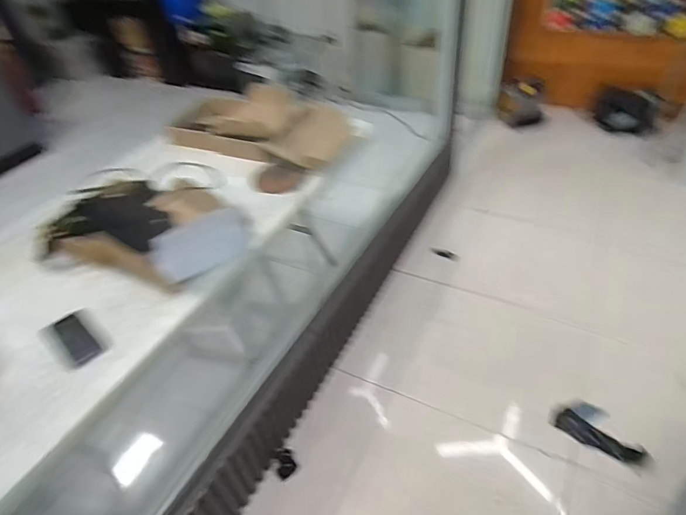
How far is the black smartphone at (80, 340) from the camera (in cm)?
94.3
